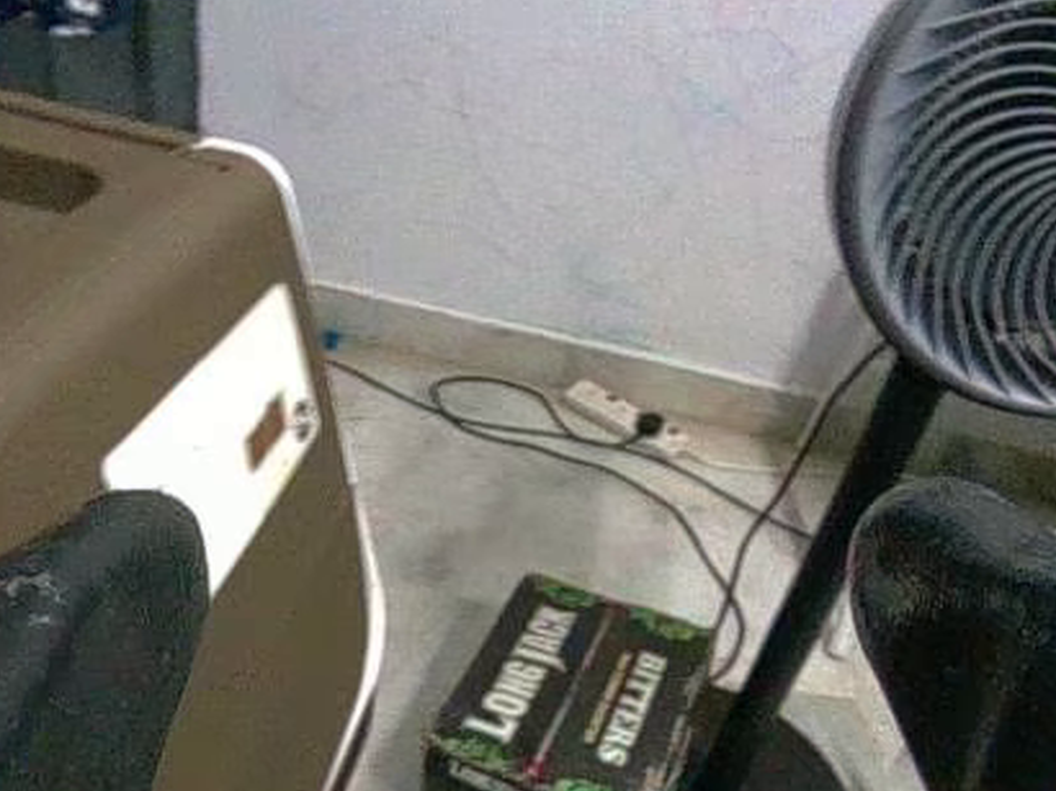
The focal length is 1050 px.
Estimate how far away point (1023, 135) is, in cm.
50.2
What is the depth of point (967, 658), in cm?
8.2
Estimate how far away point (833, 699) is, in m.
1.14
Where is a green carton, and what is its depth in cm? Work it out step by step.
Location: (565, 702)
Edges: (447, 699), (676, 783)
Size in the image = sqrt((676 - 447)**2 + (783 - 699)**2) = 244 px
Real size ~ 20.2 cm
Distance from the camera = focal length * real size / size in the image = 1050 * 20.2 / 244 = 86.9 cm
